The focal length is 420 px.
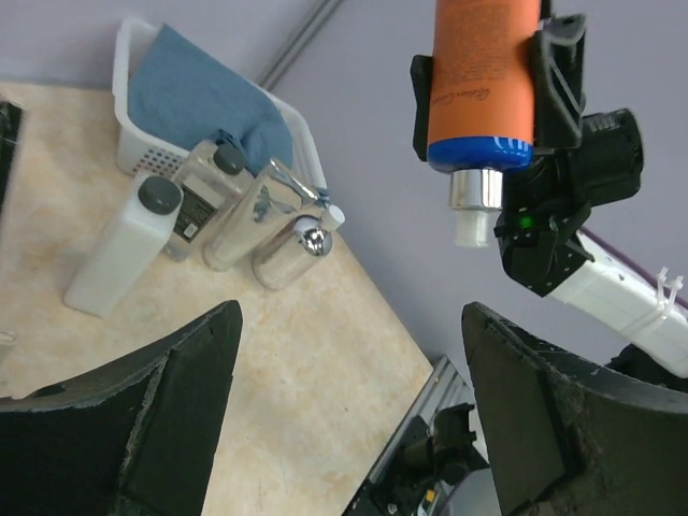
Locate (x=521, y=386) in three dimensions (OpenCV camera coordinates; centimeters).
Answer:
(4.0, 3.0, 9.7)

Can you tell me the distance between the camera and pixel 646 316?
40.0 centimetres

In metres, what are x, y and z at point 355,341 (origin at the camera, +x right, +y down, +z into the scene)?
(0.010, 0.145, 0.742)

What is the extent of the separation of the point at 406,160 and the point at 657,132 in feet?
1.37

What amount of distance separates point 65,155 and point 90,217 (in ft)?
0.32

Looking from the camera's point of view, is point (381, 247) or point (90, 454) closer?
point (90, 454)

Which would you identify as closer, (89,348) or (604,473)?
(604,473)

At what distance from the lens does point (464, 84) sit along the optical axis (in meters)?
0.21

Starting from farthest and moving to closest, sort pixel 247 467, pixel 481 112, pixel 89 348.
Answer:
pixel 247 467 > pixel 89 348 > pixel 481 112

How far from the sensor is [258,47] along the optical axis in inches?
33.25

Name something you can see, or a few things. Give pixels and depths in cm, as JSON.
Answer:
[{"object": "pale bottle", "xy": [202, 196], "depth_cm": 49.0}, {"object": "white basket", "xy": [127, 65], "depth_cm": 55.1}, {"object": "blue cloth", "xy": [205, 102], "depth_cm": 63.2}]

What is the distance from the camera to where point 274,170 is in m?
0.51

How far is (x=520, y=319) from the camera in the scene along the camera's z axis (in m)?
0.83

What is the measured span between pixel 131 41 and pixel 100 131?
13.9 centimetres

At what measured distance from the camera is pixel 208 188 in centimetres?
48.3

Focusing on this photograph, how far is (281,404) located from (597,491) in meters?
0.53

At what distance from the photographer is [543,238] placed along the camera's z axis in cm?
35.8

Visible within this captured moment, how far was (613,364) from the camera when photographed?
0.51m
